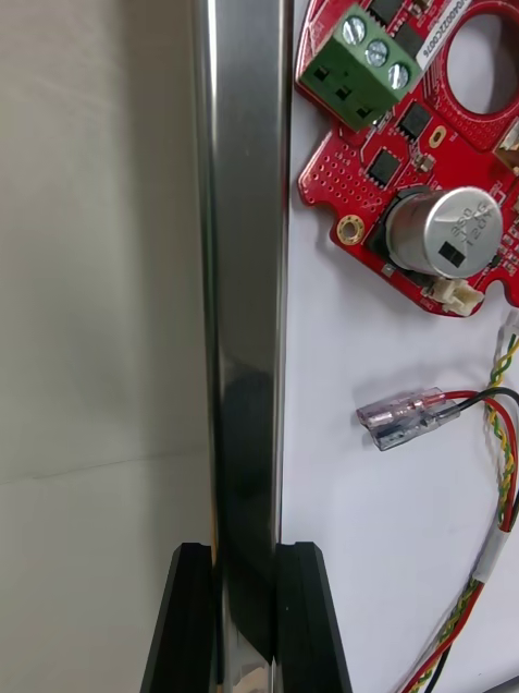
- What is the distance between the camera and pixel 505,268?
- Roughly 12.7cm.
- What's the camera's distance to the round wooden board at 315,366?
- I don't see a round wooden board.
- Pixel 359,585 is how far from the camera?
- The depth is 16.9cm.
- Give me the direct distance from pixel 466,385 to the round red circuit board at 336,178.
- They're about 8.5cm apart.
